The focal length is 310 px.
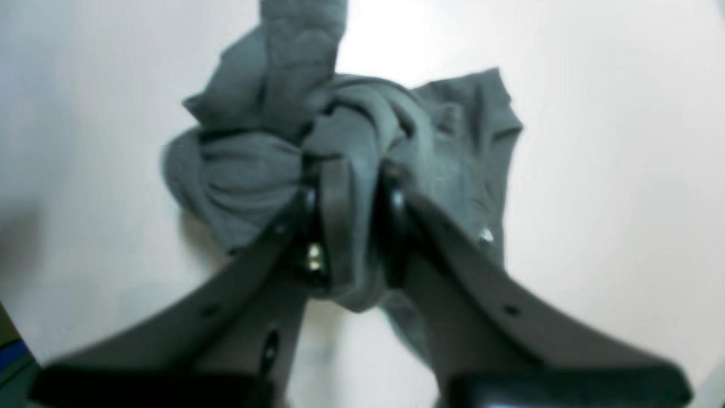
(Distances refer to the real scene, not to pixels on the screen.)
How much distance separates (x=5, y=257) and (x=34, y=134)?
0.086 m

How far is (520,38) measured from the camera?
0.236 m

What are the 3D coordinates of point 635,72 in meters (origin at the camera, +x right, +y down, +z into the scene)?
(0.223, -0.108, 0.252)

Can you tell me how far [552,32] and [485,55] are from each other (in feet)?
0.191

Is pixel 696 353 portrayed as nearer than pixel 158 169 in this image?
No

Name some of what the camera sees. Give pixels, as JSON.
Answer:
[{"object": "t-shirt", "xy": [243, 165]}]

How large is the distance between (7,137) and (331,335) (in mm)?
259

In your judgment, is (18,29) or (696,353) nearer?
(18,29)

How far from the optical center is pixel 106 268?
0.214 m

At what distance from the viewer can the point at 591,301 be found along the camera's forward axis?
27.0cm

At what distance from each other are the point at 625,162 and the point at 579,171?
0.143ft

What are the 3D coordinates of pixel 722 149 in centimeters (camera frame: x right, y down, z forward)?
(32.2, -4.9, 27.1)

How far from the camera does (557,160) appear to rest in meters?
0.251

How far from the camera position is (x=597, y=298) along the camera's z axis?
0.271 meters

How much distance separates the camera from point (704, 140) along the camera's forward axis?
268 mm

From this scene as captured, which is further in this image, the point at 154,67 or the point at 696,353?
the point at 696,353

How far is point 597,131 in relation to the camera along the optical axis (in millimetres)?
253

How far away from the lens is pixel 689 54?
0.256 meters
